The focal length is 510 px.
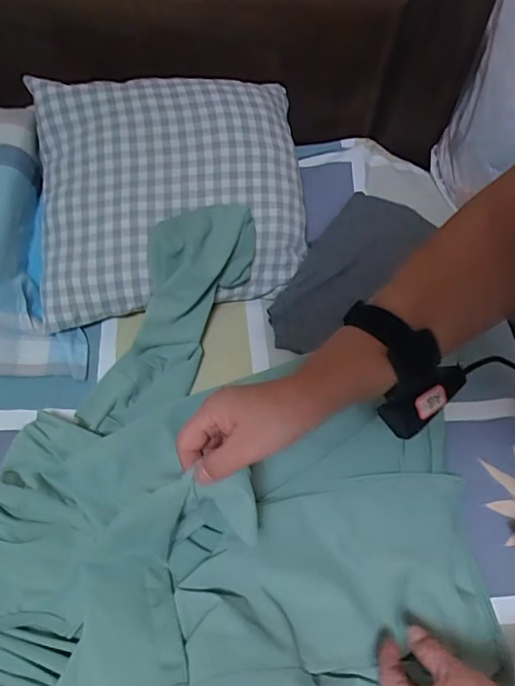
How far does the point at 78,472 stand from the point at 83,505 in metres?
0.032

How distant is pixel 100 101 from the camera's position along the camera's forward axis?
0.621 meters

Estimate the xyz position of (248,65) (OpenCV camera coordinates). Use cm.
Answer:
(-1.3, -40.6, 74.1)

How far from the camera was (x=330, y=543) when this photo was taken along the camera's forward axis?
1.649 feet

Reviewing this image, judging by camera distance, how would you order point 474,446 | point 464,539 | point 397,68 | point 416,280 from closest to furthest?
point 416,280
point 464,539
point 474,446
point 397,68

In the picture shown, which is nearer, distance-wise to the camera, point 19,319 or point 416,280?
point 416,280

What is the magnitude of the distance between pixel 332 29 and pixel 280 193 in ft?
0.810

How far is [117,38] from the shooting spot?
0.707 m

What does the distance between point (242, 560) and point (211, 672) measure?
9.9cm

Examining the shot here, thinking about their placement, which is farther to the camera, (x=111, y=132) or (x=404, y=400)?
(x=111, y=132)

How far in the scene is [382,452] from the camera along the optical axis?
0.574 m

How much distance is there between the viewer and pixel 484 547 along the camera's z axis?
52.9cm

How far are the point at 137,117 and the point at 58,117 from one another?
9.5 centimetres

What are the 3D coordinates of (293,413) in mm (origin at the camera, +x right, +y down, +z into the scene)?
(27, 52, 372)

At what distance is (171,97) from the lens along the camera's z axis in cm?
62.9

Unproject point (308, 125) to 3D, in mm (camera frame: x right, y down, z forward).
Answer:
(85, -367, 851)

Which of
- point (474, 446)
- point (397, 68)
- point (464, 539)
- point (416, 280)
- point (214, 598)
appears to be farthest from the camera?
point (397, 68)

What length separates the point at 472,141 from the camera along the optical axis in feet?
2.305

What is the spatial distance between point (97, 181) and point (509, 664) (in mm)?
658

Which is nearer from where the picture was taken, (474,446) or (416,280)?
(416,280)

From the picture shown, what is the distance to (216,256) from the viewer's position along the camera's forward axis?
1.882 feet

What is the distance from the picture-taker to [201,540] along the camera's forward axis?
0.502m

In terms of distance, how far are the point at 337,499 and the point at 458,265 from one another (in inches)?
11.50
